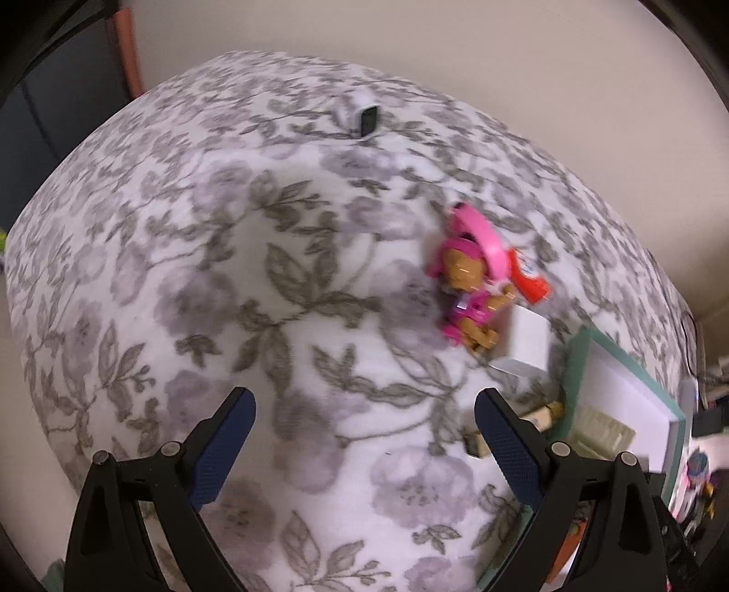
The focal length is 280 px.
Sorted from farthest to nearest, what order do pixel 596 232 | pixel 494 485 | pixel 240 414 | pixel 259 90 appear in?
pixel 259 90 → pixel 596 232 → pixel 494 485 → pixel 240 414

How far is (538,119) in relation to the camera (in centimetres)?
30.3

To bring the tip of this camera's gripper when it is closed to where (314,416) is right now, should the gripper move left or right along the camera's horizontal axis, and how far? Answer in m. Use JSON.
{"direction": "left", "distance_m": 0.030}

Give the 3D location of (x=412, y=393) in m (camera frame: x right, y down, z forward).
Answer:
(0.032, 0.052, 0.176)

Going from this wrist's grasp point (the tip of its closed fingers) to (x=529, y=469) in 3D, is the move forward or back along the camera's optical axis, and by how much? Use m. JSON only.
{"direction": "back", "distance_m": 0.067}

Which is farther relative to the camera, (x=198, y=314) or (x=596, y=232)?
(x=596, y=232)

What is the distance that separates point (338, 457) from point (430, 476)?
0.061 metres

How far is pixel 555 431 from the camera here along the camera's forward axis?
16.3 cm

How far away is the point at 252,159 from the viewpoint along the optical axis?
0.770 ft

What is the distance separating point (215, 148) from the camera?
0.792 ft

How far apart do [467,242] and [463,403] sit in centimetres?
11.3

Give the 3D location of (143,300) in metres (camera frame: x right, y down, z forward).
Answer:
(-0.175, -0.010, 0.173)

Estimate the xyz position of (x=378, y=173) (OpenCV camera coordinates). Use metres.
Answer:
(0.015, -0.134, 0.245)

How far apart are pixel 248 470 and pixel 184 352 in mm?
90

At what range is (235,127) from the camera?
0.855ft

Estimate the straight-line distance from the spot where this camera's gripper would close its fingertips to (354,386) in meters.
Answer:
0.045

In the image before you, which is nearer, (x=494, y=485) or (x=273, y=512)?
(x=273, y=512)

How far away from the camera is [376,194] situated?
235mm

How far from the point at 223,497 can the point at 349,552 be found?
0.088 meters

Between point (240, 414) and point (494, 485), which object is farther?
point (494, 485)

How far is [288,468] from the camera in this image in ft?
0.487

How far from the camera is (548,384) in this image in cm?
18.9

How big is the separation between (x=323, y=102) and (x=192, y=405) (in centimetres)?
37.6

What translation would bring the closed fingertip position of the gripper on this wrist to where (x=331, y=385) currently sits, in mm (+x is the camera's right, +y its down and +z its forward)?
(-20, 11, 41)

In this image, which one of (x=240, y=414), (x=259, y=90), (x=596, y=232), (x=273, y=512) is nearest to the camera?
(x=240, y=414)

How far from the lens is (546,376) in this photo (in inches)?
7.50

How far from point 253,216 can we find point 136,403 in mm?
175
